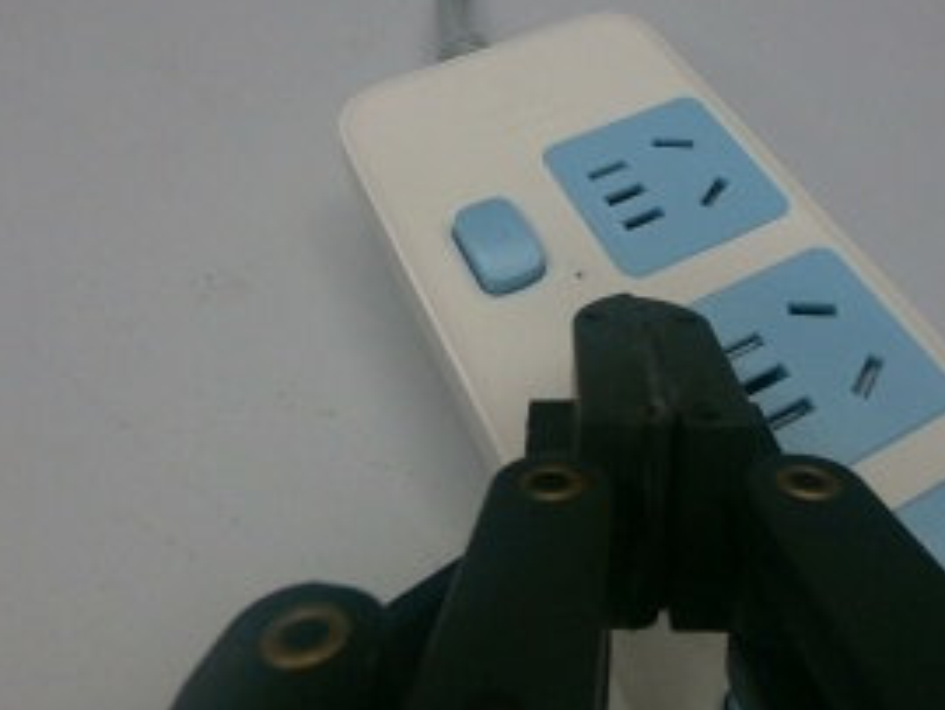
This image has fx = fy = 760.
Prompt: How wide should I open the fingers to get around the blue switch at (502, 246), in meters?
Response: 0.012 m

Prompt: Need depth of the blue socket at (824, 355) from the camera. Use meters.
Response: 0.116 m

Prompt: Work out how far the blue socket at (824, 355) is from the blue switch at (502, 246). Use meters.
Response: 0.054 m

